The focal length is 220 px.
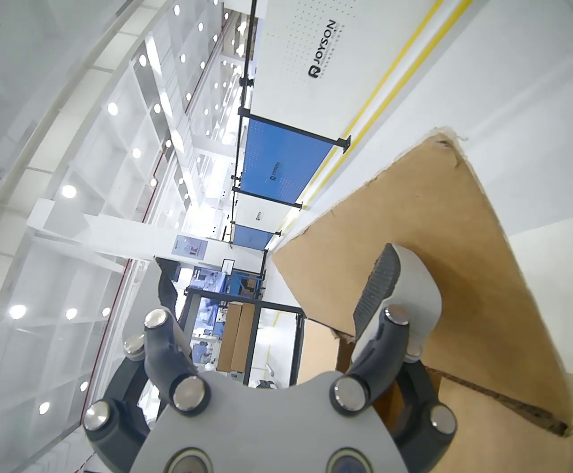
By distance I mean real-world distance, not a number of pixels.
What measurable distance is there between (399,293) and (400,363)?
23 mm

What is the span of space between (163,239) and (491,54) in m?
3.782

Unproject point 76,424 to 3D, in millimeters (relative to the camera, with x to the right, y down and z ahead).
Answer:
(-4051, 3710, 3833)

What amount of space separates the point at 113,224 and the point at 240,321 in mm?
3204

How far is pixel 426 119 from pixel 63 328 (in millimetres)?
5526

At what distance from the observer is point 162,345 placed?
0.070 m

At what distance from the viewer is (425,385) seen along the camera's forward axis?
0.072 metres

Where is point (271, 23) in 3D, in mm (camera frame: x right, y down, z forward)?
(-52, -1139, 1078)

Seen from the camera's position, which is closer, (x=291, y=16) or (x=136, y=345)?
(x=136, y=345)

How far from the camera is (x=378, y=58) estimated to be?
120.3 cm

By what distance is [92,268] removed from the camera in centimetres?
390.3

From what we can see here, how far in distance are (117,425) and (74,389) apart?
20.003ft

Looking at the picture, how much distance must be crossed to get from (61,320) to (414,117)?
17.595 ft

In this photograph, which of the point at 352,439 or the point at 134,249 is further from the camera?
the point at 134,249

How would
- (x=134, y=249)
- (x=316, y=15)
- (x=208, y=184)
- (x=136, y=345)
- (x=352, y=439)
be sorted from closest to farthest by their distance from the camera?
(x=352, y=439) < (x=136, y=345) < (x=316, y=15) < (x=134, y=249) < (x=208, y=184)

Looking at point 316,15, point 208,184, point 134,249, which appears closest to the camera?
point 316,15

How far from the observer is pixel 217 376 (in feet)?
0.205

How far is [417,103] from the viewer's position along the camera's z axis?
127.8cm

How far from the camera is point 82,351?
391.8cm

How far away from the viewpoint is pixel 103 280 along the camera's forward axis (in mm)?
4170

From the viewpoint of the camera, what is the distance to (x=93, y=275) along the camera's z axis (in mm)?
3932

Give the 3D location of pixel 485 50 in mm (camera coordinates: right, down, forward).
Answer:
(946, -862, 868)
